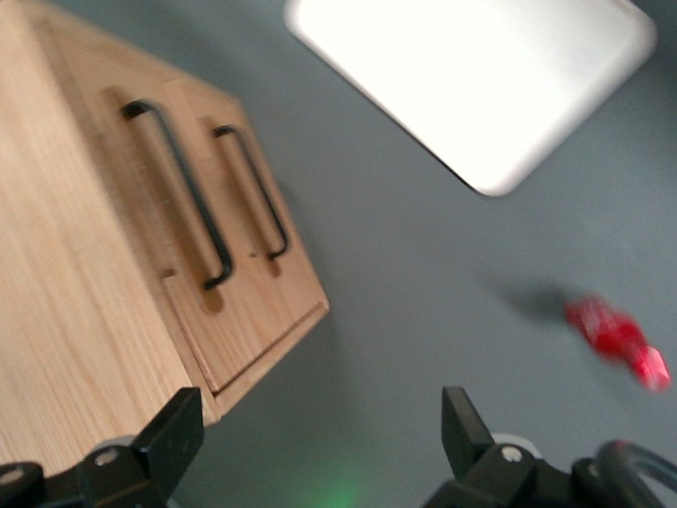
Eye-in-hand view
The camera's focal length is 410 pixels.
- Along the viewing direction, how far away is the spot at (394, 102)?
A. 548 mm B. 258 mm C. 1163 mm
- A
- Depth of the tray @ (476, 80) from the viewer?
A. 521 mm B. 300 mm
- A
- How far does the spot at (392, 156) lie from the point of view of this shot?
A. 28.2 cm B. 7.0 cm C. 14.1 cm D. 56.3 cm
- D
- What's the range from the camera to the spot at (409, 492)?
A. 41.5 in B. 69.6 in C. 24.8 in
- C
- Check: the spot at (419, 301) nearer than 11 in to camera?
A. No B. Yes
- A
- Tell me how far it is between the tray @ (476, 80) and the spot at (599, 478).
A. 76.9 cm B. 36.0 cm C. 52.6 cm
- C
